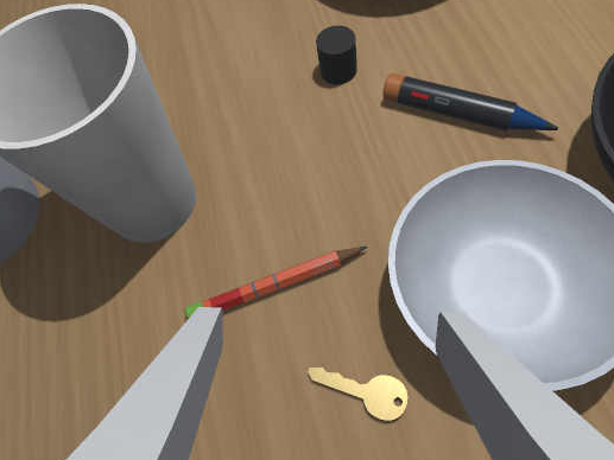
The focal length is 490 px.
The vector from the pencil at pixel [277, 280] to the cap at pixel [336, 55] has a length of 14 cm.
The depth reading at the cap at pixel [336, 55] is 29 cm.
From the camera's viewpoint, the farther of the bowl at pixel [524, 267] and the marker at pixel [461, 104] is the marker.
